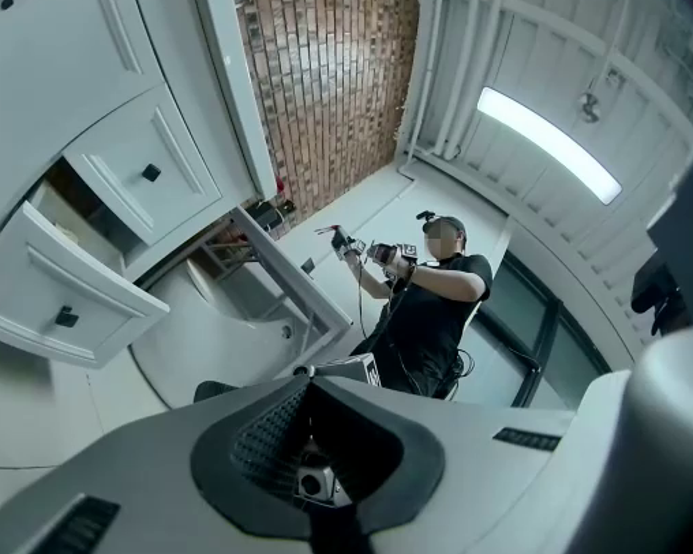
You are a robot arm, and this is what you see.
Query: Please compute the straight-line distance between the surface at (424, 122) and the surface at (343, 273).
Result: 1.553 metres
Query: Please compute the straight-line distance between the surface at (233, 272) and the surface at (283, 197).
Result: 0.557 metres
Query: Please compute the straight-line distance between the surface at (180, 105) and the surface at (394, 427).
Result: 0.496 metres
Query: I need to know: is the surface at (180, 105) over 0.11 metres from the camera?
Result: Yes
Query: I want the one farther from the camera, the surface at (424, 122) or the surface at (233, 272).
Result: The surface at (424, 122)
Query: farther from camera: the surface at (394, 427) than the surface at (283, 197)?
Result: No
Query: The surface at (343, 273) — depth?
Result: 1.272 metres
